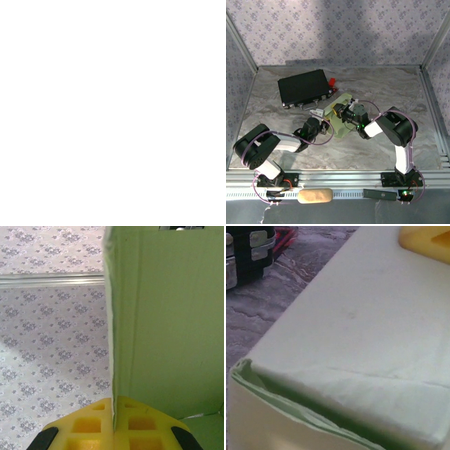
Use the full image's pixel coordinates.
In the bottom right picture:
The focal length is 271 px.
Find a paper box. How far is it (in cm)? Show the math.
Position in the image: (362, 347)
Endpoints: (287, 308), (441, 448)
Apparent size = sqrt((441 - 287)^2 + (448 - 308)^2) = 208 px
Actual size ≈ 4.2 cm
Distance = focal length * actual size / apparent size = 271 * 4.2 / 208 = 5.5 cm
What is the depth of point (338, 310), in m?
0.06
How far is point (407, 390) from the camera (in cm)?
5.0
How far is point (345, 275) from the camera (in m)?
0.07
